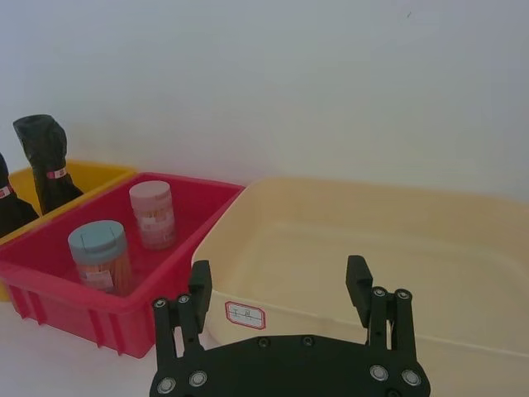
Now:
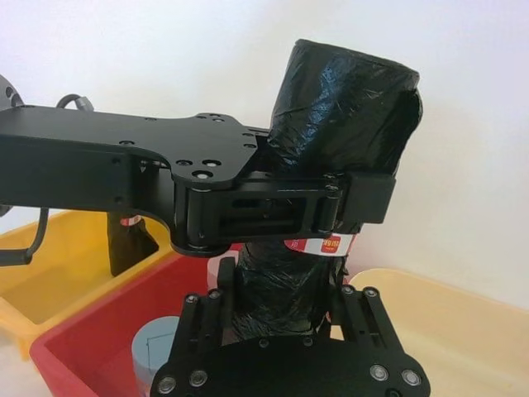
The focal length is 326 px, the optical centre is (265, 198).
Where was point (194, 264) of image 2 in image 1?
[121, 201]
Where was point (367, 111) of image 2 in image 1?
moved
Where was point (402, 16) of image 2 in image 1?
out of view
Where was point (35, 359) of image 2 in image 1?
out of view
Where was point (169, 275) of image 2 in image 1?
[99, 208]
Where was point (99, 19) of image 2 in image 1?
out of view
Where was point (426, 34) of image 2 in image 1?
out of view
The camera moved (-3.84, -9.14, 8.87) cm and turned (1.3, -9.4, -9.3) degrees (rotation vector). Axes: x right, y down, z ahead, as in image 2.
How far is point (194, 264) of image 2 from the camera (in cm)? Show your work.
Match in image 1: (121, 201)
Lens distortion: small
Corrected for the turn = (121, 201) rotated by (-1.3, 9.4, 9.3) degrees = (182, 190)
Shift in y = 190 - 264 = -74 px
Pixels from centre = 190 - 198 = -8 px
Depth = (focal length * move down - pixels from centre * move ahead) / shift = (326 * (-9.14) - (-8) * 8.87) / (-74) = (-2979.64 - (-70.96)) / (-74) = -2908.68 / (-74) = 39.3 cm
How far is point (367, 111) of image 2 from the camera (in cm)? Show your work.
Match in image 1: it moved, so can't triangulate
Estimated depth ≈ 11.2 cm
